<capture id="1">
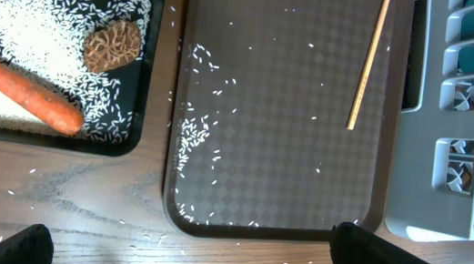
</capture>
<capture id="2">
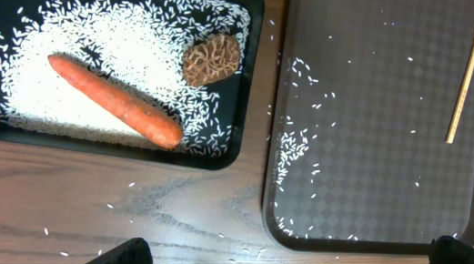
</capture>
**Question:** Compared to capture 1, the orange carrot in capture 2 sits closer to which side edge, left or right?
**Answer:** right

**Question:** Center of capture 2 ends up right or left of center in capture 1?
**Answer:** left

